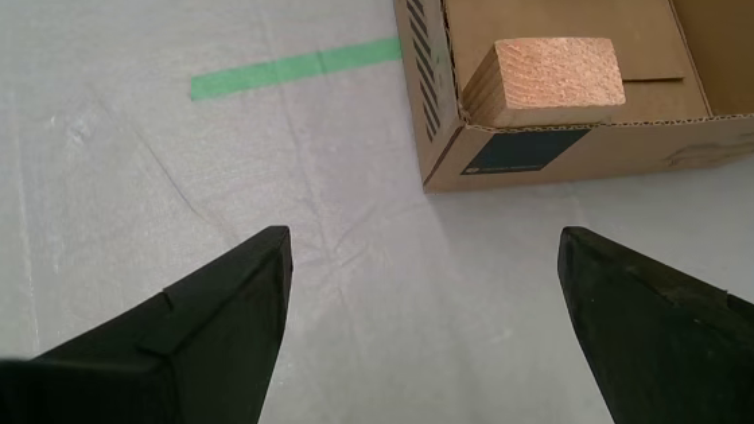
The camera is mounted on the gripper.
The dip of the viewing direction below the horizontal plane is 73°.
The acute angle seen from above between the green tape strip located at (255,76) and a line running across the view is 17°.
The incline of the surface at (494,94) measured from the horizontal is 88°.
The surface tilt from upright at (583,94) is 84°.
